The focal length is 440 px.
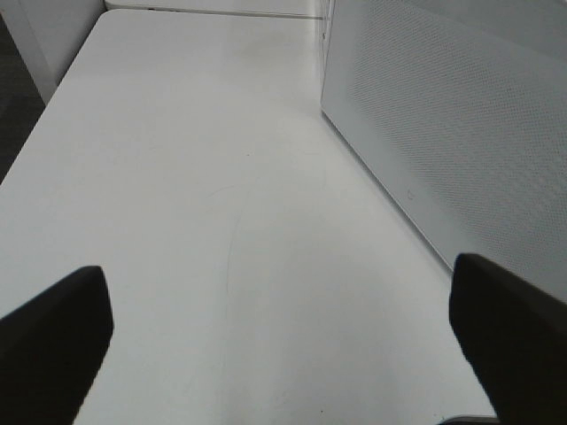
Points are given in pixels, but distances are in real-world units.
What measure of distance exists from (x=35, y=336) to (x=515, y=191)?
1.011 ft

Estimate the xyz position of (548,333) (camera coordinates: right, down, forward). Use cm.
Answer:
(5.0, 2.6, 8.3)

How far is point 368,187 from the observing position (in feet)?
1.552

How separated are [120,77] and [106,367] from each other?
39.1cm

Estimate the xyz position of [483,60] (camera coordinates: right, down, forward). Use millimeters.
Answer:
(137, -90, 301)

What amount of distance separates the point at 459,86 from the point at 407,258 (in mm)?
167

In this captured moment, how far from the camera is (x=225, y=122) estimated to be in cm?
53.7

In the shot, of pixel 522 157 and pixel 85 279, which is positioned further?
pixel 522 157

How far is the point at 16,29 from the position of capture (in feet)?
1.726

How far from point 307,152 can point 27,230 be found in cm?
29.7

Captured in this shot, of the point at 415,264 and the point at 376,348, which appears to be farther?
the point at 415,264

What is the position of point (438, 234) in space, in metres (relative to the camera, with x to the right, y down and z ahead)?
(0.146, 0.038, 0.410)

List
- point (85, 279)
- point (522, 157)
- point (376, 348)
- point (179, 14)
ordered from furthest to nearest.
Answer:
1. point (179, 14)
2. point (376, 348)
3. point (522, 157)
4. point (85, 279)

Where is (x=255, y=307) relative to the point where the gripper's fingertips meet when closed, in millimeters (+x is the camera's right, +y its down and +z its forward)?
(-23, 67, 257)

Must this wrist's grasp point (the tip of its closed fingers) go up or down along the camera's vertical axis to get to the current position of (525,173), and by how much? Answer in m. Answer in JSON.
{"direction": "up", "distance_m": 0.045}

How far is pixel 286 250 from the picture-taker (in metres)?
0.418

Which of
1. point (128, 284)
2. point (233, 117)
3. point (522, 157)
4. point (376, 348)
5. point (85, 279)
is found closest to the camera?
point (85, 279)

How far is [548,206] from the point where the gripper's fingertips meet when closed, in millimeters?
242

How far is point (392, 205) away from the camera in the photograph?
1.502ft

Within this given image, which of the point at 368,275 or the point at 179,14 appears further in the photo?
the point at 179,14

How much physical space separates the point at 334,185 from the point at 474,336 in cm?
36.6

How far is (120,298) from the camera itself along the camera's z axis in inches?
14.91

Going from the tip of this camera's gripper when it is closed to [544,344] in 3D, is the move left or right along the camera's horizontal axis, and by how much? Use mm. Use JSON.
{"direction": "right", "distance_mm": 50}

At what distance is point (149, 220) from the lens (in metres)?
0.436

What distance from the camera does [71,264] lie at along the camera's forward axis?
15.72 inches

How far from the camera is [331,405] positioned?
0.329 m

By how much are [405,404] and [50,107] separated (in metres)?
0.509
